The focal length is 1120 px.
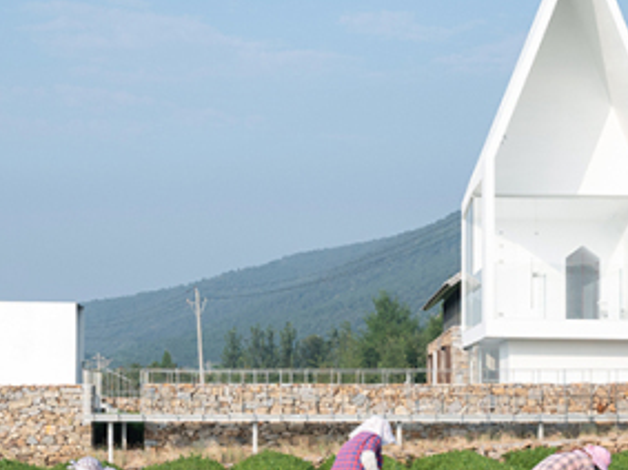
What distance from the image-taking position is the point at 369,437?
11.0m

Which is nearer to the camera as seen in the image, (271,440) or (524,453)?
(524,453)

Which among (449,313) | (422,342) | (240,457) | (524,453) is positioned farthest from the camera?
(422,342)

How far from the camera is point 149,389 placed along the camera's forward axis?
93.9ft

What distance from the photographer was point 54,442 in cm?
2756

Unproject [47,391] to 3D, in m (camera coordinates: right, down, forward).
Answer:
(-6.60, 3.87, 27.78)

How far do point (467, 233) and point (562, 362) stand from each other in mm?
6060

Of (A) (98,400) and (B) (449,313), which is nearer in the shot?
(A) (98,400)

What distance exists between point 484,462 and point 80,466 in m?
11.7

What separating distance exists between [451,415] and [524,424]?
1840 mm

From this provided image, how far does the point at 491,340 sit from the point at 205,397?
807 cm

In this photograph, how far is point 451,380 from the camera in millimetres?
41893

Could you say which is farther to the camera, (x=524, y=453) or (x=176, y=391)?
(x=176, y=391)

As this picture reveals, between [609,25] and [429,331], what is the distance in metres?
46.5

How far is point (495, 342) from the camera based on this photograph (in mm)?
30938

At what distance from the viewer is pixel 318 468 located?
21.7m

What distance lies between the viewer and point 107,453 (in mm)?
27634

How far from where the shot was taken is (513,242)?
32.3 m

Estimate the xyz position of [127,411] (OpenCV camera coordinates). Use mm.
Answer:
(-4783, 4517, 28803)

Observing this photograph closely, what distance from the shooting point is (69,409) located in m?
27.7

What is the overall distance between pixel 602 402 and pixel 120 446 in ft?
39.5

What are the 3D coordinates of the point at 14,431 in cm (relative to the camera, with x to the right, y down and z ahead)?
(-735, 481, 2755)

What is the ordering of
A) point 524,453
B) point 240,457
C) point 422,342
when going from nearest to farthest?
point 524,453, point 240,457, point 422,342
